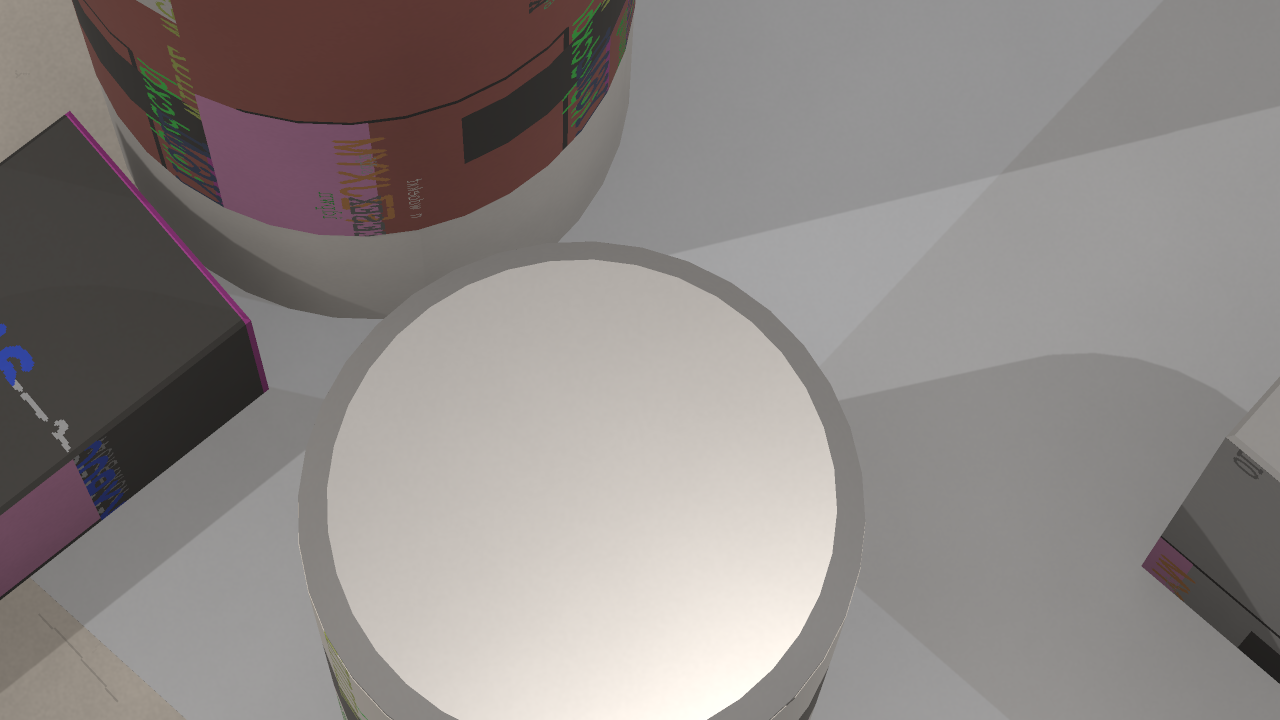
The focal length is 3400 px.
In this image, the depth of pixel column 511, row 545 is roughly 43.7 centimeters.
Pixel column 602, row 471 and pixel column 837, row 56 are 15.8 centimeters apart.
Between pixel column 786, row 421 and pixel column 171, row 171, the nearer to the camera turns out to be pixel column 786, row 421.
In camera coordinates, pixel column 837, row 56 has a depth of 57.8 centimeters.
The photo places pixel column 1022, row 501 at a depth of 55.5 centimeters.
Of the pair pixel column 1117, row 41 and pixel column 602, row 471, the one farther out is pixel column 1117, row 41.
